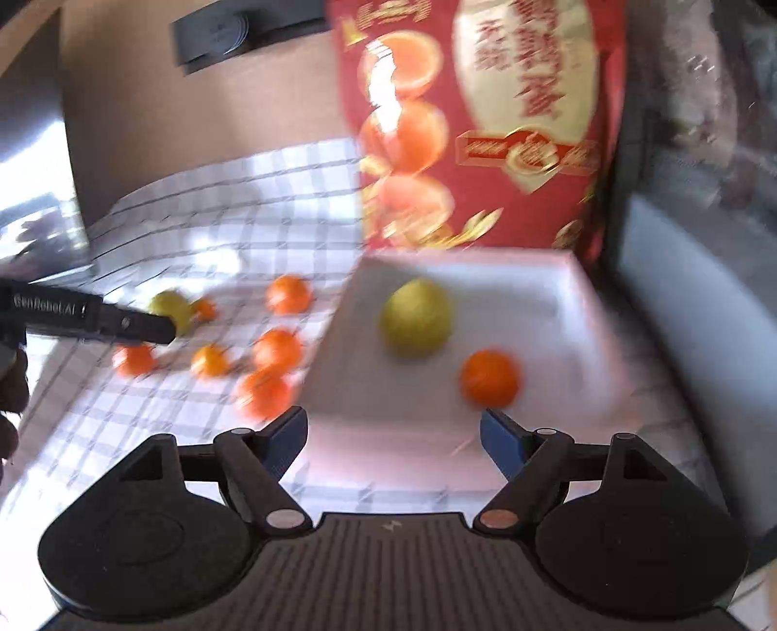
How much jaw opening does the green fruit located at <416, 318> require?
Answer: ~66 millimetres.
